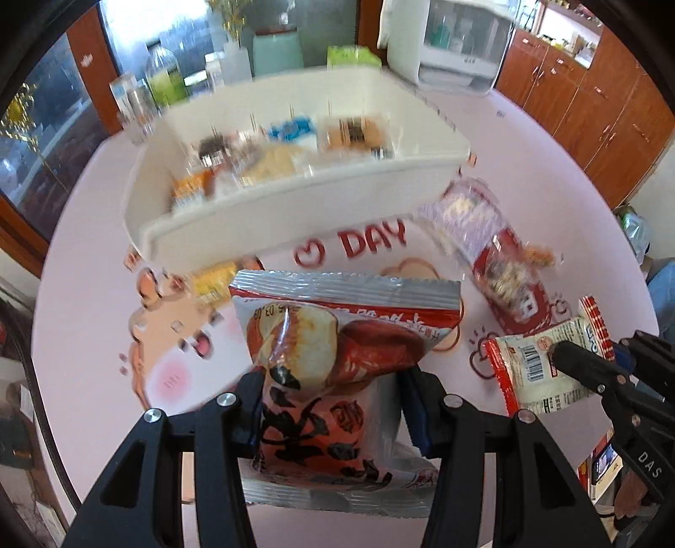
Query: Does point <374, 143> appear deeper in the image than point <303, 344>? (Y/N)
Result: Y
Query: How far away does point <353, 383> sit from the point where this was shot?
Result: 2.8 inches
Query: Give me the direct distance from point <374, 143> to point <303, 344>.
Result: 9.8 inches
